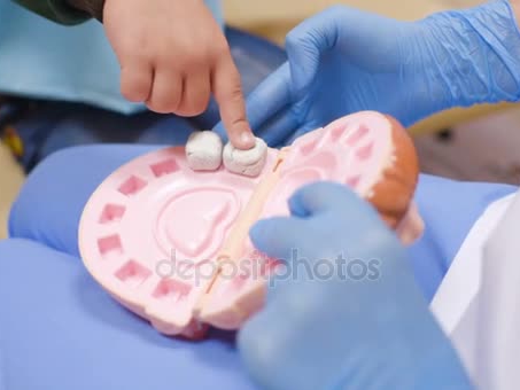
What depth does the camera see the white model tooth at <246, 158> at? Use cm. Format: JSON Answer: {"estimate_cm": 46.4}
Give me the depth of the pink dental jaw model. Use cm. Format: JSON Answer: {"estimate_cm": 45.8}
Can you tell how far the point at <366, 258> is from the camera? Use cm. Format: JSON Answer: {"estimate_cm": 37.2}
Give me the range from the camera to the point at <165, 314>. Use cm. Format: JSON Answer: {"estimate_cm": 42.7}
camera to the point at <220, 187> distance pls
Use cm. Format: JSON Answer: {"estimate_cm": 47.4}
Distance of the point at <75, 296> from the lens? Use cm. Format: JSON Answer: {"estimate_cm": 46.6}
